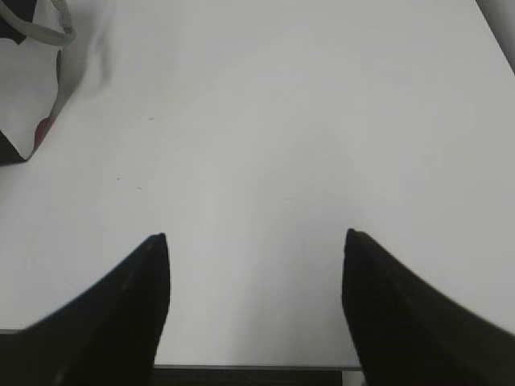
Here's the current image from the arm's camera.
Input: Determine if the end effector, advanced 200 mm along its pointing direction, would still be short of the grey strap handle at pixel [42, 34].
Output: Yes.
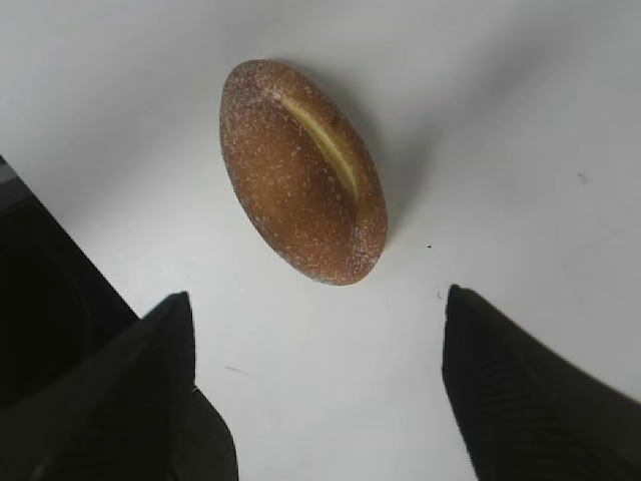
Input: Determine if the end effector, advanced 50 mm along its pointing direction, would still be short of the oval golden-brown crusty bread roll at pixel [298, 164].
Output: Yes.
